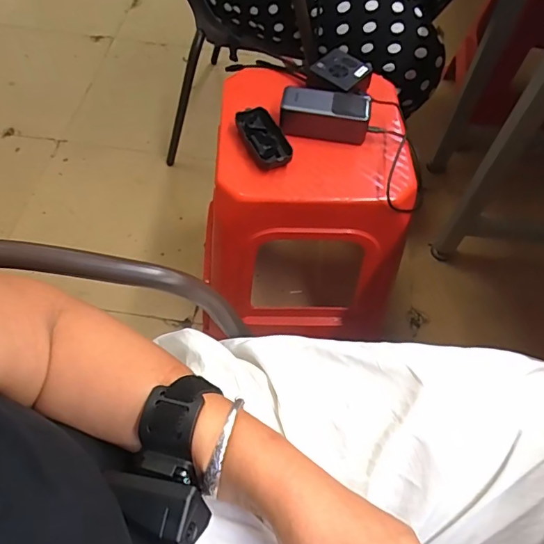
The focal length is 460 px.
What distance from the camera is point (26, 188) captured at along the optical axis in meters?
1.332

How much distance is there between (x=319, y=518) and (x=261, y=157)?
1.693ft

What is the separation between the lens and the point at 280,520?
0.835 ft

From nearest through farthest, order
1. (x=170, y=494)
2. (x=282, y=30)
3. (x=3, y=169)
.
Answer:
(x=170, y=494), (x=282, y=30), (x=3, y=169)

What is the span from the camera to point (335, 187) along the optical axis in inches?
26.51

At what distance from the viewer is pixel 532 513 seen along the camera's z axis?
0.327 m

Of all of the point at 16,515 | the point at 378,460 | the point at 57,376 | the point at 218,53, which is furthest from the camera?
the point at 218,53

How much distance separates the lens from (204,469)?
0.909ft

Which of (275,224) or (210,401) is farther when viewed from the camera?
(275,224)

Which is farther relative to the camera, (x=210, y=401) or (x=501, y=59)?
(x=501, y=59)

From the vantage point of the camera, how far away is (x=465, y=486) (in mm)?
330

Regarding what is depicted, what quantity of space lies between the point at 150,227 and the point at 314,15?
681 mm

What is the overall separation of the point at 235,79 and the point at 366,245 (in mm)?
366

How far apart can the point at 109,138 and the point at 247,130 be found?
92.7 centimetres

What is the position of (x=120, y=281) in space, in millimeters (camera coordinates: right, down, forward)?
(-134, 8, 408)

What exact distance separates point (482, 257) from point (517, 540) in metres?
0.958

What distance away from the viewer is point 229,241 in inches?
28.02

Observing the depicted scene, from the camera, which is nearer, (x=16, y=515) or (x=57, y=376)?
(x=16, y=515)

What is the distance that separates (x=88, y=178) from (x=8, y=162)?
0.255 m

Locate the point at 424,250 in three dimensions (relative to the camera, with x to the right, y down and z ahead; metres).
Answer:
(0.397, -0.055, 1.199)

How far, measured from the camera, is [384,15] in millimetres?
859

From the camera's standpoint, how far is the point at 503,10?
3.298 feet

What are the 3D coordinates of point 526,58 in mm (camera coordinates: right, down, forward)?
(626, -523, 1128)
